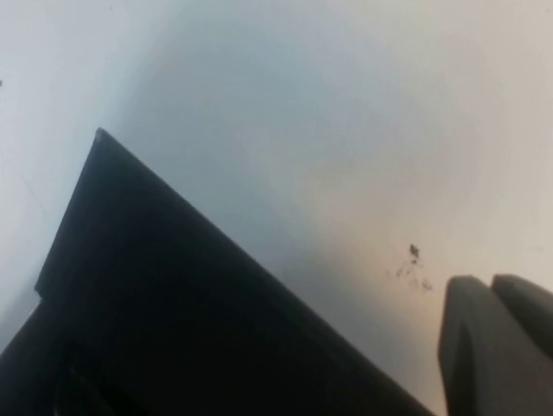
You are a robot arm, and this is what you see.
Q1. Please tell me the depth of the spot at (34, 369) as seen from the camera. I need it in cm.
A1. Around 20.4 cm

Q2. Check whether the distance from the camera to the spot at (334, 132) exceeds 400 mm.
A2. No

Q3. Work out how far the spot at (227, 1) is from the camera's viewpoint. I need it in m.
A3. Around 0.239 m

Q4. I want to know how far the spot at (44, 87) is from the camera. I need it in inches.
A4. Around 10.2 in

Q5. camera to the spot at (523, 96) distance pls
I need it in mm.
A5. Around 205 mm

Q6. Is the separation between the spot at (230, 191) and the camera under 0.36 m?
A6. Yes

